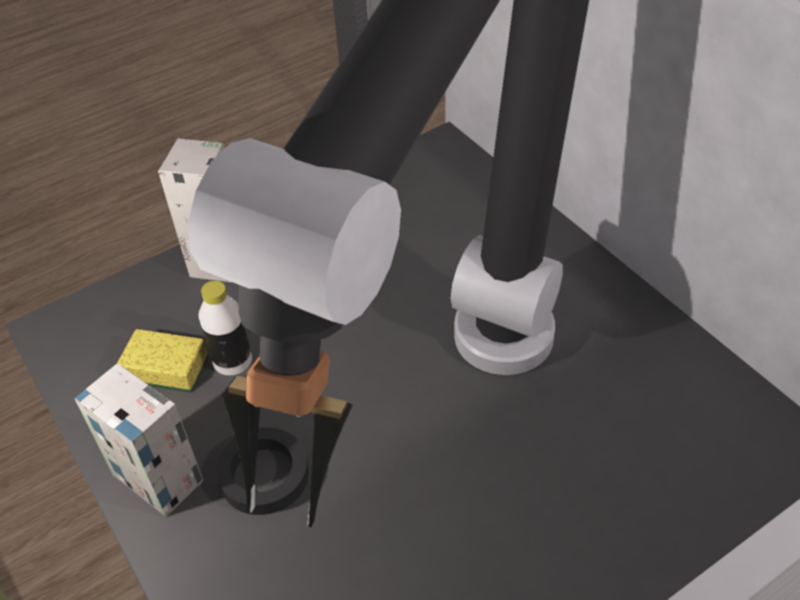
(1) please estimate depth for the bottle seen at (x=224, y=330)
No need to be exact.
Solution: 1.2 metres
(2) please estimate depth for the spot at pixel (x=679, y=208)
No need to be exact.
Solution: 1.2 metres
(3) please estimate depth for the box seen at (x=141, y=438)
No need to be exact.
Solution: 1.0 metres
